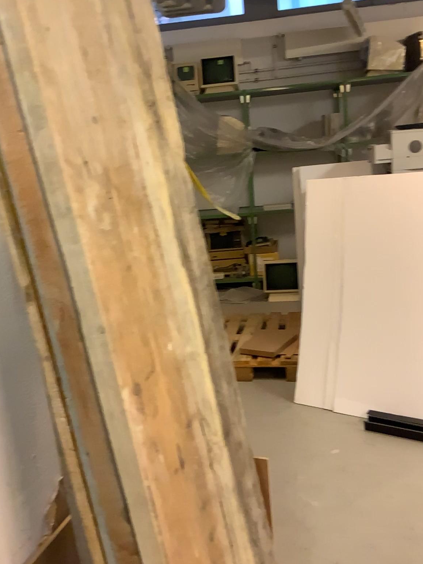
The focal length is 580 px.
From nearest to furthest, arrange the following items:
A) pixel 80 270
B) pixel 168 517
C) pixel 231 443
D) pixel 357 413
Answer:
pixel 80 270 → pixel 168 517 → pixel 231 443 → pixel 357 413

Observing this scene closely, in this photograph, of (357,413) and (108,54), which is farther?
(357,413)

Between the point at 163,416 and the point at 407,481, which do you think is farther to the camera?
the point at 407,481

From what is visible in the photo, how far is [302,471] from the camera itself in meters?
2.87

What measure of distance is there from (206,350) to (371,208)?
2351mm

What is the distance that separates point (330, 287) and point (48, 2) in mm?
2860

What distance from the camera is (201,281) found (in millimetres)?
1432

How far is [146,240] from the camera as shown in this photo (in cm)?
114

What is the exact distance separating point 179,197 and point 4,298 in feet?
1.47

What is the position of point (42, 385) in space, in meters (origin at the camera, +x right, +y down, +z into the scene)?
(-0.32, 0.20, 1.10)

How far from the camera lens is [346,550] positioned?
2.31 metres

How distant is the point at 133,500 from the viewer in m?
1.06

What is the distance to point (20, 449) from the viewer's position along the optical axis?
1363 mm

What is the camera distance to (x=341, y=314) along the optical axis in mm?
3551

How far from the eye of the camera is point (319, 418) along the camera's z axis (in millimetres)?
3421

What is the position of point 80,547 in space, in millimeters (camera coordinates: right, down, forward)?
(-315, 638, 1427)

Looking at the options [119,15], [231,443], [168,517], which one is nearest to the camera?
[168,517]

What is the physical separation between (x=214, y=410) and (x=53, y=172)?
67cm

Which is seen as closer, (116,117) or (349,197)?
(116,117)

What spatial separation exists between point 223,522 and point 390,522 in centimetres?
131

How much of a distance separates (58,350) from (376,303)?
268cm

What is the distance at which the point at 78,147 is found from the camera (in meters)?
0.98

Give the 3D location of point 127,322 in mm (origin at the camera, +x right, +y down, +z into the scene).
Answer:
(-153, 75, 1063)
